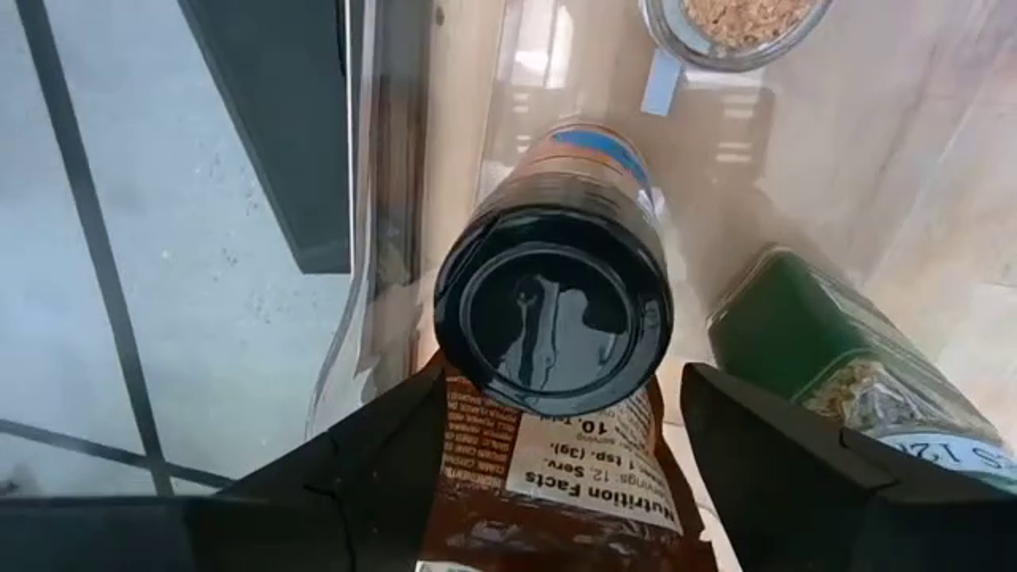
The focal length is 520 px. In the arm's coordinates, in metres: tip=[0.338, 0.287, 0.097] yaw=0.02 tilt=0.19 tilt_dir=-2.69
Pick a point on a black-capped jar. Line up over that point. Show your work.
Black-capped jar: pixel (556, 310)
Going straight down, the gripper lands at: (582, 242)
Error right in the image ≈ 0.000 m
Error up in the image ≈ 0.026 m, ignoring height (the point only appears below the landing spot because of the viewpoint)
Image right, in the arm's axes = (cos(yaw), sin(yaw)) = (cos(0.02), sin(0.02)) = (1.000, 0.020)
Image up, in the arm's axes = (-sin(yaw), cos(yaw)) = (-0.020, 1.000)
Move = error right * image right + error up * image up = 0.000 * (1.000, 0.020) + 0.026 * (-0.020, 1.000) = (-0.001, 0.026) m
New position = tip + move = (0.338, 0.287) + (-0.001, 0.026) = (0.337, 0.313) m
Length of the move = sqrt((-0.001)^2 + 0.026^2) = 0.026 m
Lined up to begin with (within 0.02 m)? 0.026 >= 0.02, so no
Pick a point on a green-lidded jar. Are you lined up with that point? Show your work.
Green-lidded jar: pixel (827, 358)
Going straight down, the gripper lands at: (582, 242)
Error right in the image ≈ 0.063 m
Error up in the image ≈ -0.004 m
Image right, in the arm's axes = (cos(yaw), sin(yaw)) = (cos(0.02), sin(0.02)) = (1.000, 0.020)
Image up, in the arm's axes = (-sin(yaw), cos(yaw)) = (-0.020, 1.000)
Move = error right * image right + error up * image up = 0.063 * (1.000, 0.020) + (-0.004) * (-0.020, 1.000) = (0.063, -0.003) m
New position = tip + move = (0.338, 0.287) + (0.063, -0.003) = (0.401, 0.284) m
Length of the move = sqrt(0.063^2 + (-0.003)^2) = 0.063 m
Lined up (within 0.02 m)? 0.063 >= 0.02, so no
